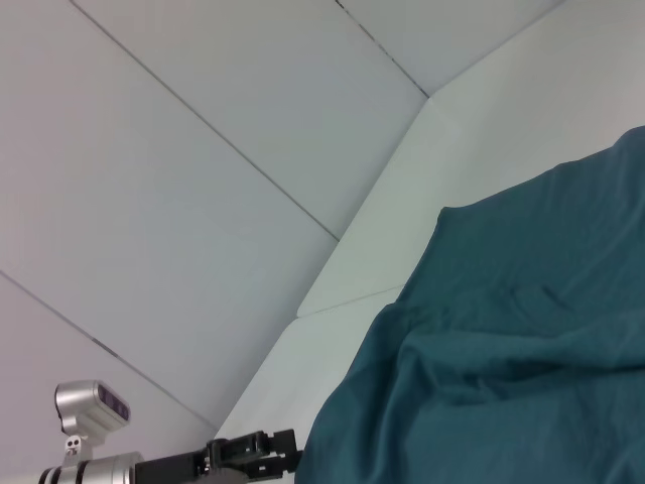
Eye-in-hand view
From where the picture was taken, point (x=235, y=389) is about 1007 millimeters away.
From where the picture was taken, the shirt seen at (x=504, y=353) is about 492 millimeters away.
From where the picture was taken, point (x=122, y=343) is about 939 millimeters away.
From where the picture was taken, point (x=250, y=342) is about 1034 millimeters away.
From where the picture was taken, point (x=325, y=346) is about 829 millimeters away.
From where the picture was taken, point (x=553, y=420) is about 376 millimeters away.
